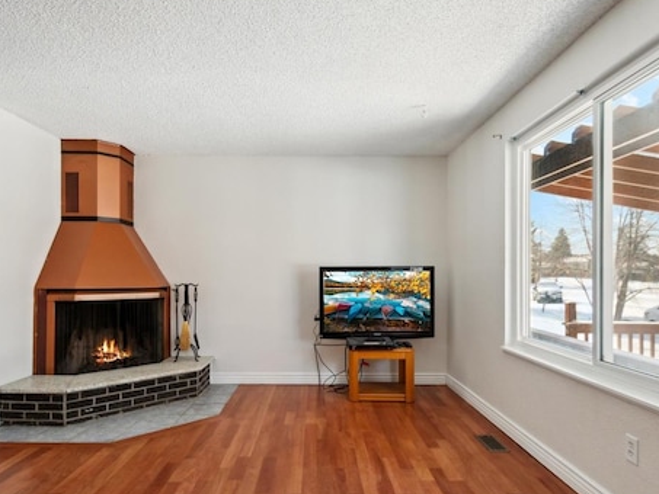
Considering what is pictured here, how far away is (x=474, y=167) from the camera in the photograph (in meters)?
3.57

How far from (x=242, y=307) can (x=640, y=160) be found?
11.4 ft

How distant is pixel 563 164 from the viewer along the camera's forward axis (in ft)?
8.28

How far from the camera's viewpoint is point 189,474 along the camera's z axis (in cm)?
226

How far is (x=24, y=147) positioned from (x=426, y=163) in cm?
367

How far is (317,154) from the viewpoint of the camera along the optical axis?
14.1 ft

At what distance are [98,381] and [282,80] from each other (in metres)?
2.74

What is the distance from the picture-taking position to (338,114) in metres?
3.20

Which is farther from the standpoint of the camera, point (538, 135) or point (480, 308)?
point (480, 308)

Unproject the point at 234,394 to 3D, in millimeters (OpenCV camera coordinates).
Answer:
(-899, 1412, 3799)

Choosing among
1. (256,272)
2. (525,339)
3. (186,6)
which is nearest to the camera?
(186,6)

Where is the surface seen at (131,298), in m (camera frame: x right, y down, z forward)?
(-1.82, 0.48, 3.72)

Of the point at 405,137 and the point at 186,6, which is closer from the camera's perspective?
the point at 186,6

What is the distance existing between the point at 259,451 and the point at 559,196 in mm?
2522

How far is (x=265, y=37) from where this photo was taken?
7.08 ft

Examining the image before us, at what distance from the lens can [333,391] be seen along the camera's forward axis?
154 inches

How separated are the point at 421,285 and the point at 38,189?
11.5ft

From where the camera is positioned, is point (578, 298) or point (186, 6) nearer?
point (186, 6)

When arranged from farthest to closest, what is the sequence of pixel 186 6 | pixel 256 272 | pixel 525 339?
1. pixel 256 272
2. pixel 525 339
3. pixel 186 6

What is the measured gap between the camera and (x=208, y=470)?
231 cm

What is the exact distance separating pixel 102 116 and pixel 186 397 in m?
2.48

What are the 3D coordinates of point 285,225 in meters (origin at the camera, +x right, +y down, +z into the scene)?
(-0.46, -0.21, 4.28)

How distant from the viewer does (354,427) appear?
2.95m
